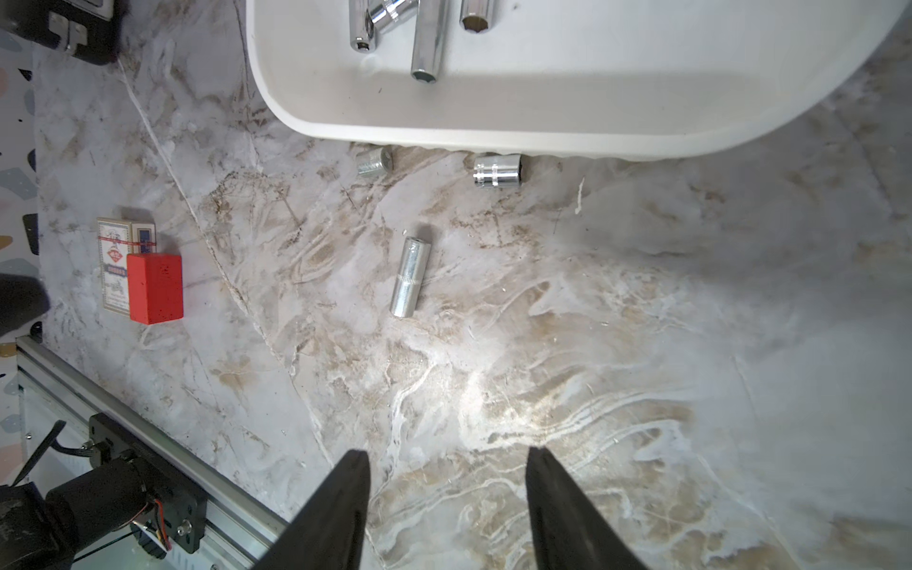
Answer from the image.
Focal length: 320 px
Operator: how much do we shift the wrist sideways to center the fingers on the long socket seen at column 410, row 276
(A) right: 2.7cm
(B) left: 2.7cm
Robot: (B) left: 2.7cm
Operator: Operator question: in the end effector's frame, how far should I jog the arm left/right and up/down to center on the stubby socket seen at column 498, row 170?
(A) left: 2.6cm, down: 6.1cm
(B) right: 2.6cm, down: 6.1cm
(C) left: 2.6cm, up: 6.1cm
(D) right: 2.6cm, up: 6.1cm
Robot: (D) right: 2.6cm, up: 6.1cm
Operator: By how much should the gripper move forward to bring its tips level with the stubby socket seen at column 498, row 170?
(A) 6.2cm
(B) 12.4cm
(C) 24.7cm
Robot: (B) 12.4cm
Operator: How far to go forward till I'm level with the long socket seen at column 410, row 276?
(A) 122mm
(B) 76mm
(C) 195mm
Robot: (A) 122mm
